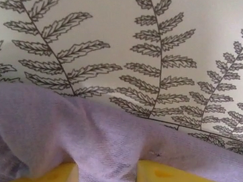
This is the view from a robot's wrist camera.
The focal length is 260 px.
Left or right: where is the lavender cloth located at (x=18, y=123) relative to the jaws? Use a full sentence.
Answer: The lavender cloth located at (x=18, y=123) lies to the gripper's left.
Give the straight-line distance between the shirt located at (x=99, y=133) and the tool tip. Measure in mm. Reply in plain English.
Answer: Straight-line range from the fingertips to the shirt located at (x=99, y=133): 21 millimeters.
